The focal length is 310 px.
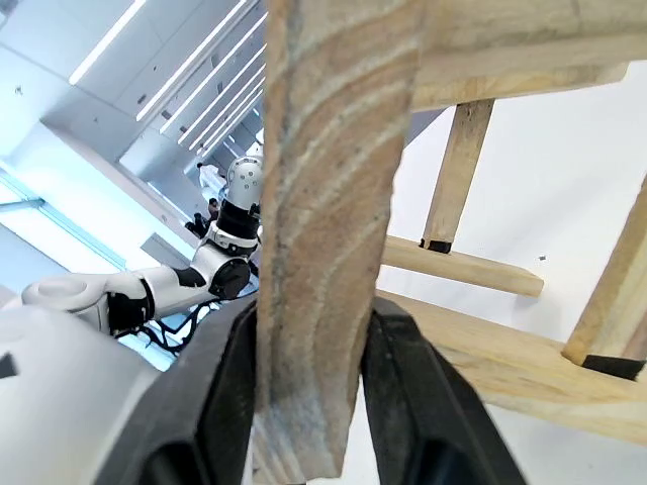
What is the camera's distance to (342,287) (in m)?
0.07

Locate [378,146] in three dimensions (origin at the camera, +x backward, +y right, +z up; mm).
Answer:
(-66, 13, 27)

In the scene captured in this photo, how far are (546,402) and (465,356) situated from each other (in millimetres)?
29

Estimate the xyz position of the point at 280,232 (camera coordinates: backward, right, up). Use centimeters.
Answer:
(-6.7, -0.8, 0.8)

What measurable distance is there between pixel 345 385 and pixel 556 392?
0.269ft

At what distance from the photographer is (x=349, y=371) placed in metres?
0.08

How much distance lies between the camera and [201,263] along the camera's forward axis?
17.19 inches

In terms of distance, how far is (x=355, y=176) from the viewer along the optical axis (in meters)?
0.07

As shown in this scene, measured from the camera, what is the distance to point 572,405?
0.11m

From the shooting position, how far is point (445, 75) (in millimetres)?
86

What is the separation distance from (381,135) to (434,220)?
166 millimetres

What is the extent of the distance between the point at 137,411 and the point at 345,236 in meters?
0.05

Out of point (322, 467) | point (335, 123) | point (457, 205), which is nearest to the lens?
point (335, 123)

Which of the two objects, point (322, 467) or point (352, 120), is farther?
point (322, 467)

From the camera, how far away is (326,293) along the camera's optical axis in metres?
0.07

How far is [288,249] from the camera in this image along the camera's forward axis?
68 millimetres

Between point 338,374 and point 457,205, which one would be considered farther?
point 457,205

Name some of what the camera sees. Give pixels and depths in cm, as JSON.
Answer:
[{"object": "crossbar", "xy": [461, 265], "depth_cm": 23.0}]
